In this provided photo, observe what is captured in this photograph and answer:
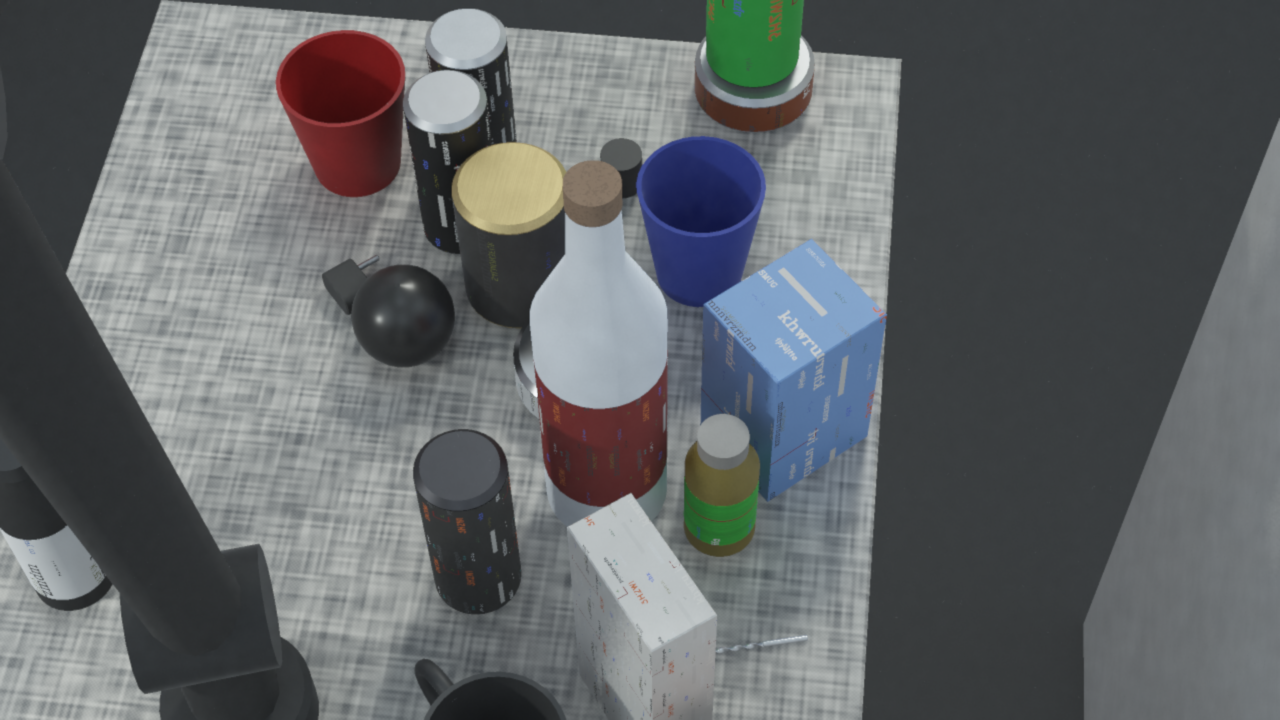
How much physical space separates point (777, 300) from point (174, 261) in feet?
1.45

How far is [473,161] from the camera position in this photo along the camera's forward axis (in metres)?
1.25

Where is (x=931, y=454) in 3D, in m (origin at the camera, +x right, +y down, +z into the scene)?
(0.336, 0.109, 2.282)

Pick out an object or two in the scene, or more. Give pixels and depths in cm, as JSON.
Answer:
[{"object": "ball", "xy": [403, 315], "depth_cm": 124.9}]

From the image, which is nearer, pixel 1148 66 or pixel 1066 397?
pixel 1066 397

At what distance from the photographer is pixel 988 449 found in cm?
228.5

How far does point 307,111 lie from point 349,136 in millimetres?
74

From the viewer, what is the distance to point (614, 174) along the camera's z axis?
39.40 inches

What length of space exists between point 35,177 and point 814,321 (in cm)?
164.4

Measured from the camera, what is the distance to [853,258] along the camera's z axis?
1345 mm

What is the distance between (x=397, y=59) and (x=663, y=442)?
1.125ft

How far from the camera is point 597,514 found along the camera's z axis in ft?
3.38

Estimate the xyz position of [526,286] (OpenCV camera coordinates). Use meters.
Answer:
(-0.073, -0.047, 1.273)

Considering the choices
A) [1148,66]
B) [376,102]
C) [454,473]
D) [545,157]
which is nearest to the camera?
[454,473]

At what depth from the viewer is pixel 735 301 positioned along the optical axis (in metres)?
1.16

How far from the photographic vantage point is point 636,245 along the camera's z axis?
1.35 m

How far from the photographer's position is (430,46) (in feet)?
4.20

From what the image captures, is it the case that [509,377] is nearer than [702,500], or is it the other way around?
[702,500]
